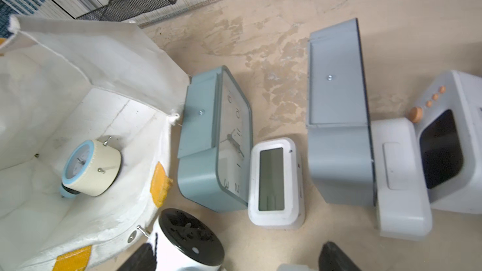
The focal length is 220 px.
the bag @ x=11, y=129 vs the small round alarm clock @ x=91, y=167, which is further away the small round alarm clock
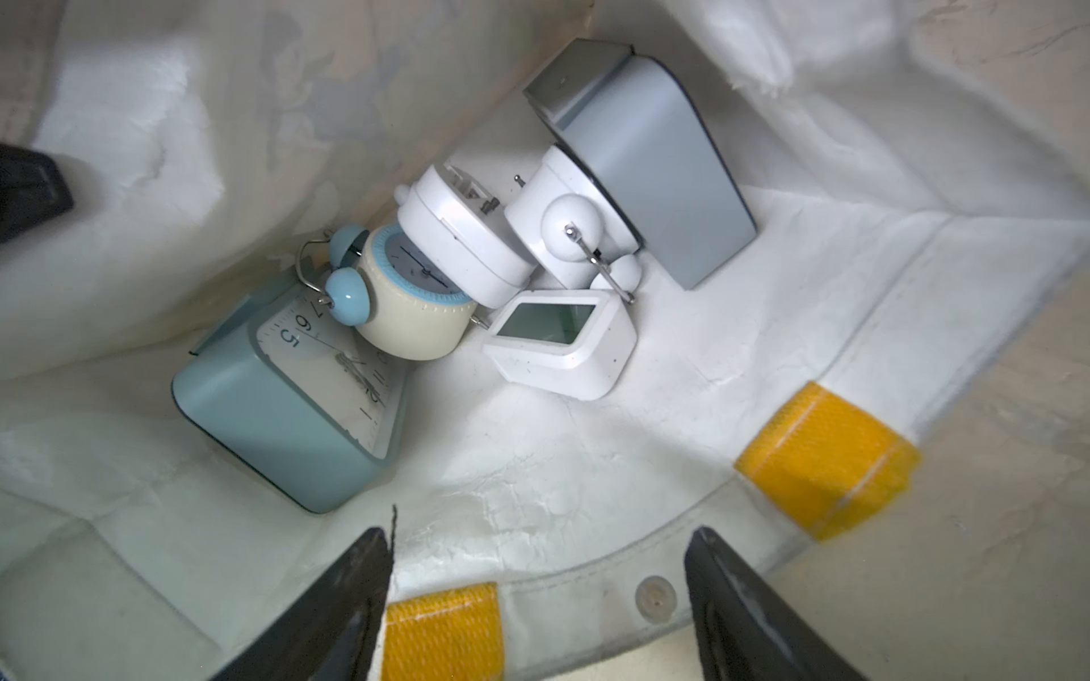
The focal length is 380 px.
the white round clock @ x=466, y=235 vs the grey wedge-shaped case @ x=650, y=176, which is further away the white round clock
